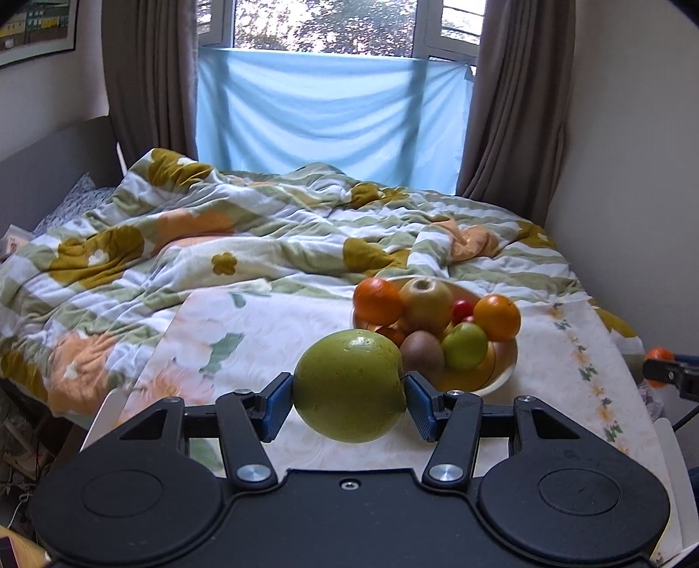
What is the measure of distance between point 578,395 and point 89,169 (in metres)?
1.74

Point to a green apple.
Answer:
[349, 386]

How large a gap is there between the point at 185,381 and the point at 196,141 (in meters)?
1.39

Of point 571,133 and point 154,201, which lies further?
point 571,133

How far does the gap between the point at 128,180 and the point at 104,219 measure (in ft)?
0.55

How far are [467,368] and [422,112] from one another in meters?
1.39

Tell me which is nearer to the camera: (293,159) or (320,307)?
(320,307)

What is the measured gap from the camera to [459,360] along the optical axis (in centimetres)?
32.4

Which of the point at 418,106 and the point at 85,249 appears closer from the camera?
the point at 85,249

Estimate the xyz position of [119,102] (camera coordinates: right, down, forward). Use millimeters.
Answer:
(-1086, -956, 1015)

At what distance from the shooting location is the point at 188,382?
313 millimetres

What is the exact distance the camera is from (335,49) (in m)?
1.13

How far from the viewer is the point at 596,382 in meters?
0.34

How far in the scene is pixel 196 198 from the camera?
87.8 centimetres

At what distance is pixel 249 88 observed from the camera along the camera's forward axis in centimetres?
122.5

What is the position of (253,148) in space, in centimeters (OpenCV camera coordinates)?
(-47.2, -76.9, 141.6)

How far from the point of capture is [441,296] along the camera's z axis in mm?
359

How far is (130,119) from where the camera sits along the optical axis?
1087 millimetres
